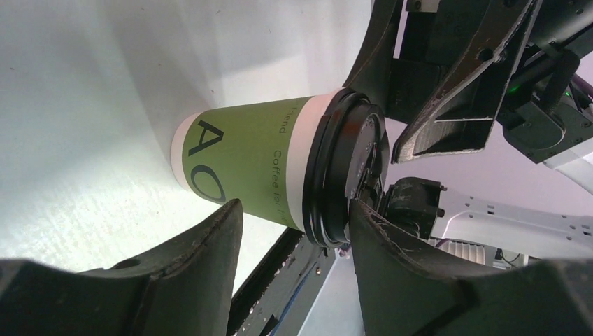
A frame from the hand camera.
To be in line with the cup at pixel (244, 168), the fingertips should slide 2.6 cm left.
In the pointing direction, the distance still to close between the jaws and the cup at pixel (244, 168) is 2.0 cm.
